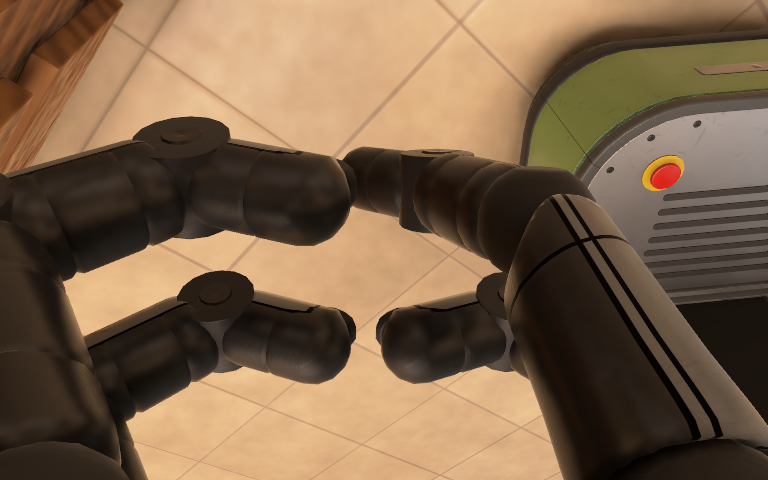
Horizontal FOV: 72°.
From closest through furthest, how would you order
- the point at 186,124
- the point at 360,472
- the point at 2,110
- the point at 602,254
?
the point at 602,254 < the point at 186,124 < the point at 2,110 < the point at 360,472

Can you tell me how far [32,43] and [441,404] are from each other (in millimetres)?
1117

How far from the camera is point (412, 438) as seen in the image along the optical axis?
55.12 inches

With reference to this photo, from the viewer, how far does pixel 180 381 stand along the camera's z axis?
0.345 feet

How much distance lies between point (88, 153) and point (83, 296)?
1.04m

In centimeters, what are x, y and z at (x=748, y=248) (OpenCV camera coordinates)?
(48.0, 1.1, 69.9)

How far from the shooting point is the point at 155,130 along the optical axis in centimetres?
9.1

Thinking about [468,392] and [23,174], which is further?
[468,392]

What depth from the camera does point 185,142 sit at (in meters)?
0.09

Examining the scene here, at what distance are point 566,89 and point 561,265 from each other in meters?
0.69

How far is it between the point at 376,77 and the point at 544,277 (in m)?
0.74

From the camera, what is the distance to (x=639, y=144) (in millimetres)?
582

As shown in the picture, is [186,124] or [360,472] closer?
[186,124]

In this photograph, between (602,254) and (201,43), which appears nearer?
(602,254)

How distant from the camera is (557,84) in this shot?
0.71 meters

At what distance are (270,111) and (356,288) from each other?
0.39 meters

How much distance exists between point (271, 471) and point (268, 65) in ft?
3.71

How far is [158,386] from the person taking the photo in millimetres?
102

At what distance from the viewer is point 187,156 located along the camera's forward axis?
0.09 meters

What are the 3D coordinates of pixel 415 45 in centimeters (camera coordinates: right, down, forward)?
(4.4, -27.2, 74.3)

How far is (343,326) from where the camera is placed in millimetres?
111

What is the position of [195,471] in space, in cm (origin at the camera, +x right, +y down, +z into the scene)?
(-50.1, 61.5, 141.1)

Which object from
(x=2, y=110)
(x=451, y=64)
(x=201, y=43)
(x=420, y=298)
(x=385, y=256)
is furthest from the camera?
(x=420, y=298)
